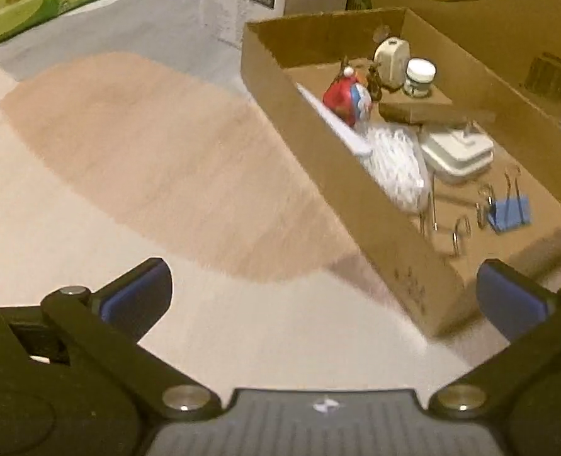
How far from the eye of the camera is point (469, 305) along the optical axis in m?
0.28

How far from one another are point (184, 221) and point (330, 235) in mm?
111

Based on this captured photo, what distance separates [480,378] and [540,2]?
0.49 meters

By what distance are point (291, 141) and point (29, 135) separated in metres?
0.25

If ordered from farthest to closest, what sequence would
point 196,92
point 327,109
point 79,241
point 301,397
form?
point 196,92, point 327,109, point 79,241, point 301,397

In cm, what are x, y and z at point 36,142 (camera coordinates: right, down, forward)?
(-22.8, -7.0, 38.8)

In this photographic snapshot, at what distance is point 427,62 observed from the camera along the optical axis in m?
0.46

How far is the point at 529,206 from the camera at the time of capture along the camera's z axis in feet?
1.22

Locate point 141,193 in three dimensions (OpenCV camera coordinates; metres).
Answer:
(-0.111, -0.025, 0.363)

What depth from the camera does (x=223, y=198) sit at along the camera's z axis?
0.37 m

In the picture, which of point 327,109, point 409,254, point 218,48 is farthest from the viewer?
point 218,48

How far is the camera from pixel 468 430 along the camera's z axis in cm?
5.6

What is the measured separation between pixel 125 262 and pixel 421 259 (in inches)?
7.86

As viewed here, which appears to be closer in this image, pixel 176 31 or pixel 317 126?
pixel 317 126

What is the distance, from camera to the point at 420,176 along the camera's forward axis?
0.36m

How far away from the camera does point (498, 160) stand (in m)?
0.43

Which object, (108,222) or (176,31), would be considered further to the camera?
(176,31)

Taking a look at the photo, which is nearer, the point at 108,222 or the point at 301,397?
the point at 301,397

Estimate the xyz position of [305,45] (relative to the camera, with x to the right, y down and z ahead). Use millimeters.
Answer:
(25, -198, 481)

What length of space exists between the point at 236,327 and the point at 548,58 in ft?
1.43

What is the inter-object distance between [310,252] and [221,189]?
9.0 centimetres

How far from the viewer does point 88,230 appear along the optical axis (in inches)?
13.12

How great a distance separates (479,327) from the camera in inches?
12.12
